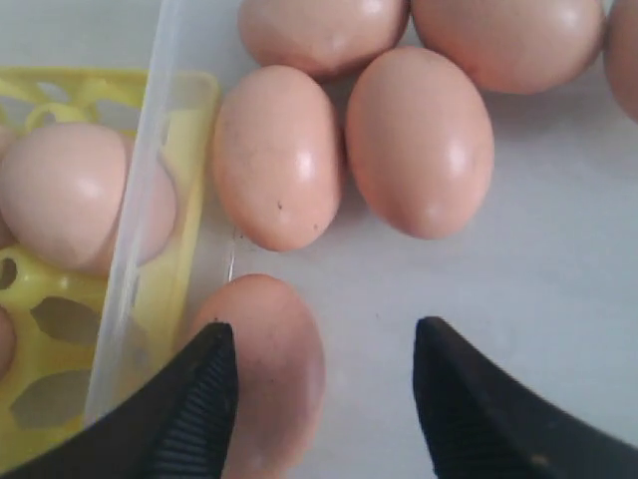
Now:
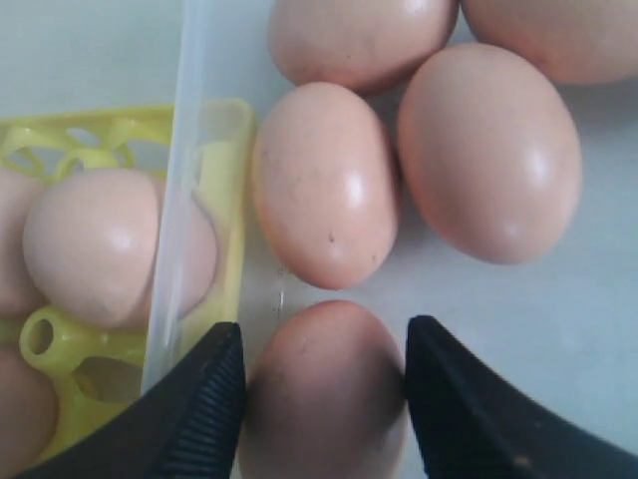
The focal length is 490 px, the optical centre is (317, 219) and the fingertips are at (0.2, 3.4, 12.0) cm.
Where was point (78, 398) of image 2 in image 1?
[35, 334]
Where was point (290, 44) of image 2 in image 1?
[260, 29]
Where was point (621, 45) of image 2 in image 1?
[536, 65]
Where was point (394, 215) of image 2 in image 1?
[337, 190]
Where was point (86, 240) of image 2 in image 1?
[58, 188]
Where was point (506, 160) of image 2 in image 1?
[432, 151]
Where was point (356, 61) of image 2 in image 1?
[316, 51]
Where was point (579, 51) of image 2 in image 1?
[502, 66]
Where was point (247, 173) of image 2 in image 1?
[209, 141]
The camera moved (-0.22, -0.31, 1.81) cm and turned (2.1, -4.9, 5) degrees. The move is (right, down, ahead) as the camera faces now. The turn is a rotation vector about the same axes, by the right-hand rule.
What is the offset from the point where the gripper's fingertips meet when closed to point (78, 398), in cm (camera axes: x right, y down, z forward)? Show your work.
Match in image 1: (35, 334)
Lens distortion: small
Corrected for the turn = (35, 334) rotated by (-2.1, 4.9, -5) degrees = (97, 369)
Shift in y = 369 − 398 = -29 px
Pixels from centre = 369 − 219 = 150 px
Depth = (focal length × move down − pixels from centre × move ahead) / shift = (490 × (-0.31) − 150 × 1.81) / (-29) = (-151.9 − 271.5) / (-29) = -423.4 / (-29) = 14.6 cm
Right of the camera = (x − centre x) × depth / focal length = (78 − 317) × 14.6 / 490 = -7.1 cm
Down from the camera = (y − centre y) × depth / focal length = (398 − 219) × 14.6 / 490 = 5.3 cm
From the fingertips = (right, down, depth) − fingertips = (-7.1, 5.3, 14.6) − (0.2, 3.4, 12.0) = (-7.3, 1.9, 2.6) cm
Between the fingers? no
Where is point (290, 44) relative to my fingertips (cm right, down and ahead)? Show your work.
Match in image 1: (260, 29)
Lens distortion: small
Corrected for the turn = (260, 29) rotated by (-2.1, 4.9, -5) degrees = (287, 54)
Shift in y = 54 − 44 = 10 px
Pixels from centre = 54 − 219 = -165 px
Depth = (focal length × move down − pixels from centre × move ahead) / shift = (490 × (-0.31) − (-165) × 1.81) / 10 = (-151.9 − (-298.65)) / 10 = 146.75 / 10 = 14.7 cm
Right of the camera = (x − centre x) × depth / focal length = (290 − 317) × 14.7 / 490 = -0.8 cm
Down from the camera = (y − centre y) × depth / focal length = (44 − 219) × 14.7 / 490 = -5.2 cm
From the fingertips = (right, down, depth) − fingertips = (-0.8, -5.2, 14.7) − (0.2, 3.4, 12.0) = (-1.0, -8.6, 2.7) cm
Between the fingers? no
